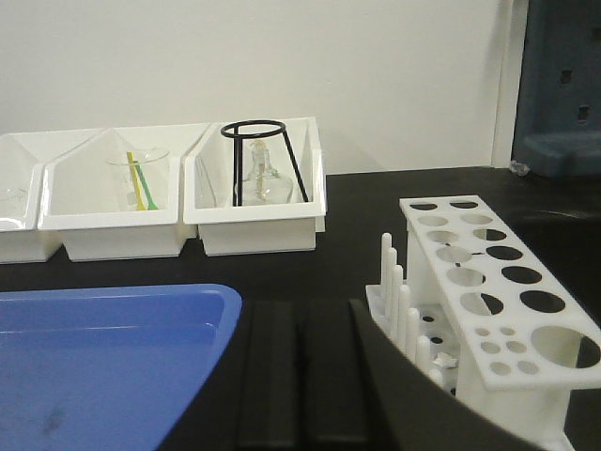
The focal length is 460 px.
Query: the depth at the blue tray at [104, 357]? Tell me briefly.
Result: The camera is 0.395 meters from the blue tray at [104, 357].
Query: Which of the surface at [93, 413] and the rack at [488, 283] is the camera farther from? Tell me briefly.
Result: Looks like the surface at [93, 413].
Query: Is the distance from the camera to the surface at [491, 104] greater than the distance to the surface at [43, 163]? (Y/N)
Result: Y
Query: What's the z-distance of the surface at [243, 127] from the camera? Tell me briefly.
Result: I'd estimate 0.626 meters.
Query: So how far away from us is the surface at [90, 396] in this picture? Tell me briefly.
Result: Somewhere near 0.356 meters.
